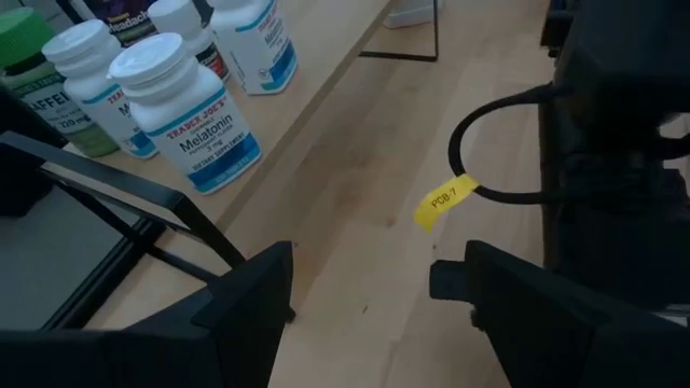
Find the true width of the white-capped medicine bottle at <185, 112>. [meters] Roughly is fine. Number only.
0.05

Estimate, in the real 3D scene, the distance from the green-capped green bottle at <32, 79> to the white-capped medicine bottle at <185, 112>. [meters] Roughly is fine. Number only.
0.14

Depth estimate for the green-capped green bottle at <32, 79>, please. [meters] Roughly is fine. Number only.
0.22

